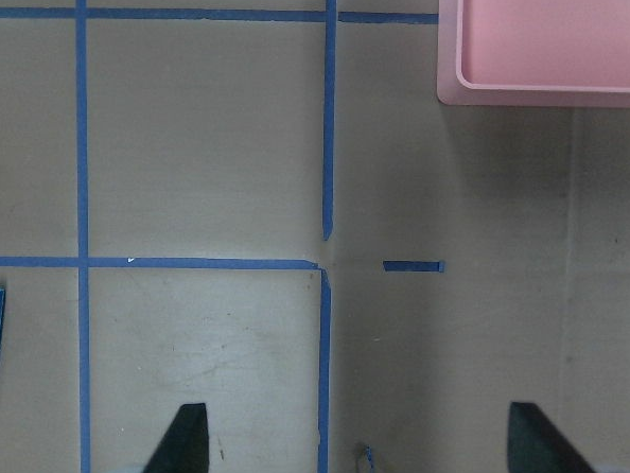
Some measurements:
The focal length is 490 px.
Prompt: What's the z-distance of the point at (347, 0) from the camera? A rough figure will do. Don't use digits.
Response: Forty-seven centimetres

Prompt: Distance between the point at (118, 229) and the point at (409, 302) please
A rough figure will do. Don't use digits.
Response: Thirty centimetres

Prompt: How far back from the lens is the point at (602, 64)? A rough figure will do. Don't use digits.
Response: Forty-seven centimetres

